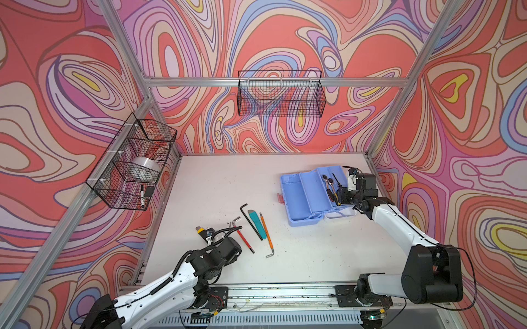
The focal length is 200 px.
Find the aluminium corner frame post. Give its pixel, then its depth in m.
(450, 10), 0.721 m
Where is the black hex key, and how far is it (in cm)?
(241, 209), 98.8 cm
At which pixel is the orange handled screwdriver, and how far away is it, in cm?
(263, 220), 95.2 cm
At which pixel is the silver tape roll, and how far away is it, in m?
(145, 161), 0.755 m
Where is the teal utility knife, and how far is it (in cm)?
(256, 219), 95.5 cm
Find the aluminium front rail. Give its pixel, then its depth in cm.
(254, 297), 76.2 cm
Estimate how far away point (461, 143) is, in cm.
68.9
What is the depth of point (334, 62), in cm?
89.2
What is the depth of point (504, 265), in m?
0.566
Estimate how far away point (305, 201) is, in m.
0.936
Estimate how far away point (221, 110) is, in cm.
105.8
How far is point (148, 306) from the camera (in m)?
0.463
